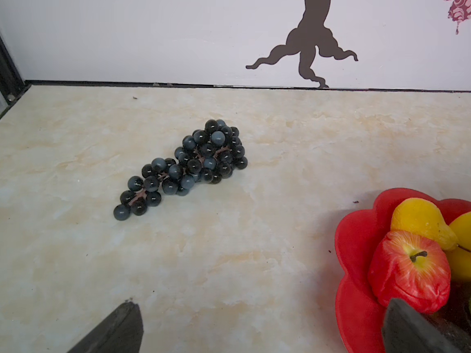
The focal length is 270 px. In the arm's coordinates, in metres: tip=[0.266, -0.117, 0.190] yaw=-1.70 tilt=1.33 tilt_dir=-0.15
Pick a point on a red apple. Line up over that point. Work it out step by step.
Red apple: pixel (408, 267)
Going straight down, the gripper lands: below the image
Error right in the image: about 0.144 m
Error up in the image: about 0.088 m
Image right, in the arm's axes = (cos(yaw), sin(yaw)) = (cos(-1.70), sin(-1.70)) = (-0.129, -0.992)
Image up, in the arm's axes = (-sin(yaw), cos(yaw)) = (0.992, -0.129)
Move = error right * image right + error up * image up = 0.144 * (-0.129, -0.992) + 0.088 * (0.992, -0.129) = (0.069, -0.154) m
Target = tip + move = (0.266, -0.117) + (0.069, -0.154) = (0.335, -0.271) m
Distance to move = sqrt(0.069^2 + (-0.154)^2) = 0.169 m
Lined up before moving (within 0.02 m)? 0.169 >= 0.02, so no
